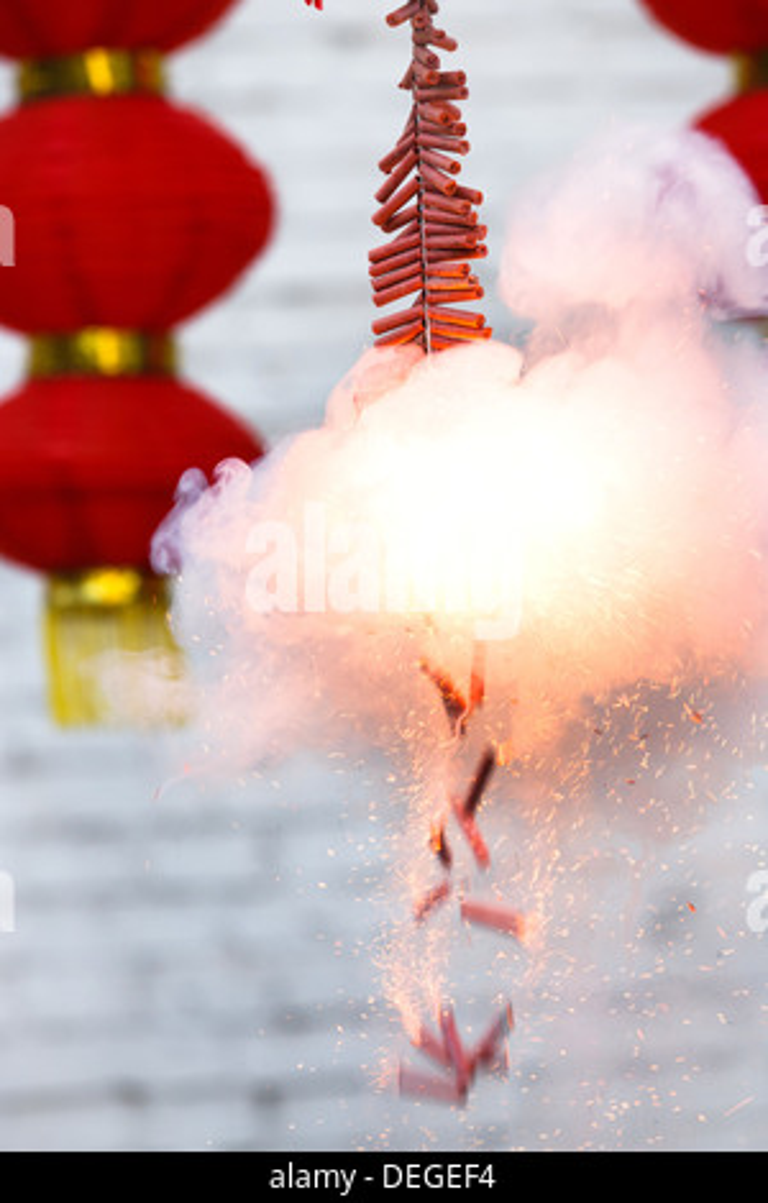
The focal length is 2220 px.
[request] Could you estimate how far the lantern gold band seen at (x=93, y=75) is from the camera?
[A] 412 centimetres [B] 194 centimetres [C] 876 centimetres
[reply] B
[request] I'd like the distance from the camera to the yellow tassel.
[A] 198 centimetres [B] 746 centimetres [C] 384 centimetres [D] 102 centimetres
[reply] A
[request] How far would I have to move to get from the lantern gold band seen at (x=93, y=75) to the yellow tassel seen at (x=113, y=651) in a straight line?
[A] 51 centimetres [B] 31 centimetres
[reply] A
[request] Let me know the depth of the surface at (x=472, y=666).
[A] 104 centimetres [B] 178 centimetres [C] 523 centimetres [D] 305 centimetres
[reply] B
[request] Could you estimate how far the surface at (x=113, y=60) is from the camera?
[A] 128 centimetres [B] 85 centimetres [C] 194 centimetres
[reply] C
